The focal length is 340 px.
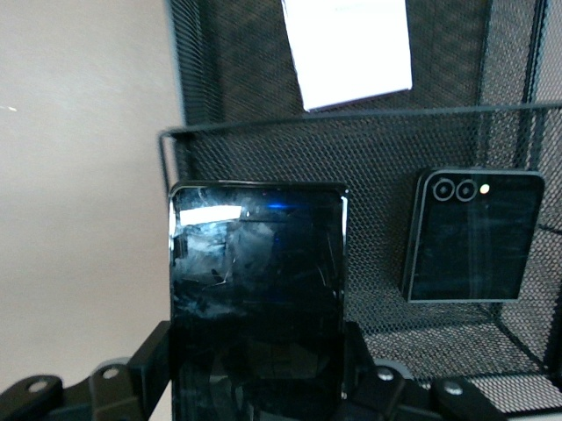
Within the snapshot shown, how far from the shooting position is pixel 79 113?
29.7 centimetres

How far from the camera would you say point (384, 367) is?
0.113 m

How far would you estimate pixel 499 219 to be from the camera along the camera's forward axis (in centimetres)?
19.6

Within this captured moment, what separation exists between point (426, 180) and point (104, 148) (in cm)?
27.2

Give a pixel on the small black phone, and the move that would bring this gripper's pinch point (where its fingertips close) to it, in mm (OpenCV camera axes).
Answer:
(473, 235), offset (123, -46, 35)

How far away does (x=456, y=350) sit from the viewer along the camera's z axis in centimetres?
27.5

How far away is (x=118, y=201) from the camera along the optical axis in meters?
0.321

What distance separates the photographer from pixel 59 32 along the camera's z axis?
0.912 feet

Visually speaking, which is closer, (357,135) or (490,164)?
(357,135)

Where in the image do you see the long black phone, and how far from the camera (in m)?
(256, 299), 0.140 m

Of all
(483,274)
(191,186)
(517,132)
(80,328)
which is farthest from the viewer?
(80,328)

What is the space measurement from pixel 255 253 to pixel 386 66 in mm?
159

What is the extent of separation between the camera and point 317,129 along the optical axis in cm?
18.5

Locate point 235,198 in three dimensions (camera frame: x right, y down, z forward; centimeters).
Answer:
(-1.9, -0.5, 13.7)

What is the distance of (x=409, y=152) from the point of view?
293mm

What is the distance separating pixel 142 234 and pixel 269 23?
22.6 cm

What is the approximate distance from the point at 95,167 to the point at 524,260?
34.4 cm

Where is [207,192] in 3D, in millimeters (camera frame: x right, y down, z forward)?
(-30, -8, 137)

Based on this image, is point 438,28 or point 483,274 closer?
point 483,274
